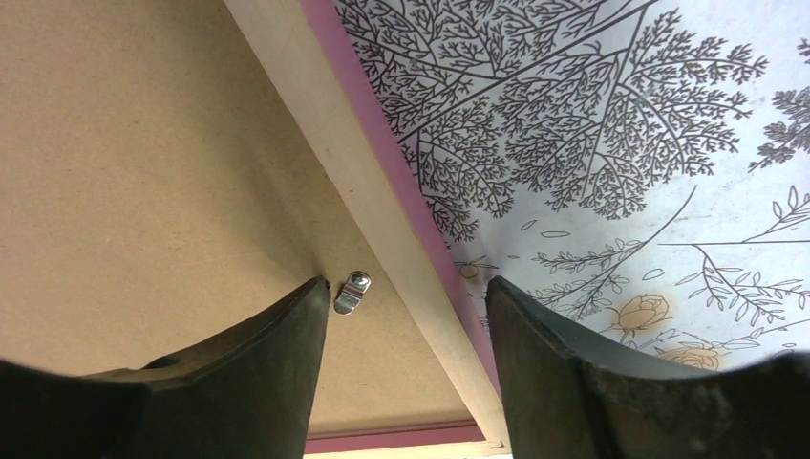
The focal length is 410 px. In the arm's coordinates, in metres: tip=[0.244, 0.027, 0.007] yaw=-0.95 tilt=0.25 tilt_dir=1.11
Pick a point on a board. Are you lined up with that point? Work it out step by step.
Board: at (144, 172)
Going straight down, the gripper lands at: (406, 284)
Error right in the picture ≈ -0.082 m
Error up in the picture ≈ 0.044 m
Picture right, in the arm's axes = (cos(yaw), sin(yaw)) = (cos(-0.95), sin(-0.95)) = (0.582, -0.813)
Picture up, in the arm's axes = (-sin(yaw), cos(yaw)) = (0.813, 0.582)
Move = error right × picture right + error up × picture up = -0.082 × (0.582, -0.813) + 0.044 × (0.813, 0.582) = (-0.012, 0.092) m
Goal = tip + move = (0.244, 0.027) + (-0.012, 0.092) = (0.232, 0.119) m
Distance to move = √((-0.012)² + 0.092²) = 0.093 m
Lined up (within 0.02 m)? 0.093 ≥ 0.02, so no
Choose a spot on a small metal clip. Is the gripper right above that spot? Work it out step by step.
Small metal clip: at (350, 292)
Going straight down, the gripper lands at: (406, 284)
Error right in the picture ≈ -0.021 m
Error up in the picture ≈ -0.001 m
Picture right, in the arm's axes = (cos(yaw), sin(yaw)) = (cos(-0.95), sin(-0.95)) = (0.582, -0.813)
Picture up, in the arm's axes = (-sin(yaw), cos(yaw)) = (0.813, 0.582)
Move = error right × picture right + error up × picture up = -0.021 × (0.582, -0.813) + (-0.001) × (0.813, 0.582) = (-0.013, 0.016) m
Goal = tip + move = (0.244, 0.027) + (-0.013, 0.016) = (0.231, 0.043) m
Distance to move = √((-0.013)² + 0.016²) = 0.021 m
Lined up (within 0.02 m)? 0.021 ≥ 0.02, so no
